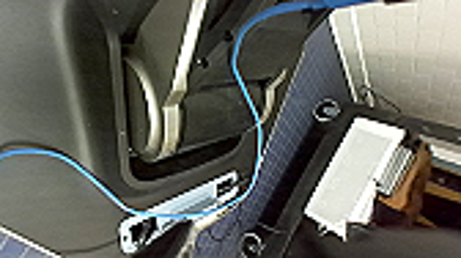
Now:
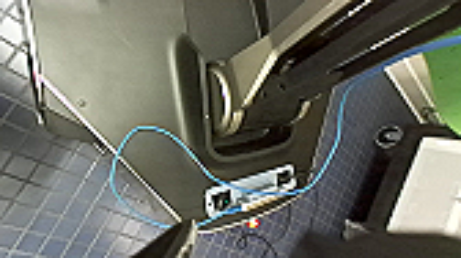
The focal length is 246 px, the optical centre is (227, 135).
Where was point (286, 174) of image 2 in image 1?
[228, 183]
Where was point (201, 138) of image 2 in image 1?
[114, 162]
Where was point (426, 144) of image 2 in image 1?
[358, 123]
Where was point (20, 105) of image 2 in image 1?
out of view
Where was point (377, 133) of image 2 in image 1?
[316, 105]
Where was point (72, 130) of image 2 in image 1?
out of view
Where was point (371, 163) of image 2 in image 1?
[306, 135]
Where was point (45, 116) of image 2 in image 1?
out of view
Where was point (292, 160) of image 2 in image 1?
[235, 166]
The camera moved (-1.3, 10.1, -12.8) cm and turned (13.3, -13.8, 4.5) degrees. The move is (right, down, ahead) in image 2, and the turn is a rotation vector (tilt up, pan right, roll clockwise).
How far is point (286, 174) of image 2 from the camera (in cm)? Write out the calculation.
Same point in image 1: (228, 183)
Lens distortion: small
Without the rotation = (228, 183) rotated by (-13.3, 13.8, -4.5) degrees = (298, 247)
Parallax in y = 247 - 174 = 73 px
Pixels from centre = 247 - 135 = 112 px
Depth = (focal length * move down - pixels from centre * move ahead) / parallax = (246 * 10.1 - 112 * (-12.8)) / 73 = (2484.6 - (-1433.6)) / 73 = 3918.2 / 73 = 53.7 cm
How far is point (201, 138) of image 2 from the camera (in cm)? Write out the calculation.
Same point in image 1: (114, 162)
Lens distortion: small
Without the rotation = (114, 162) rotated by (-13.3, 13.8, -4.5) degrees = (180, 225)
Parallax in y = 225 - 138 = 87 px
Pixels from centre = 225 - 135 = 90 px
Depth = (focal length * move down - pixels from centre * move ahead) / parallax = (246 * 10.1 - 90 * (-12.8)) / 87 = (2484.6 - (-1152)) / 87 = 3636.6 / 87 = 41.8 cm
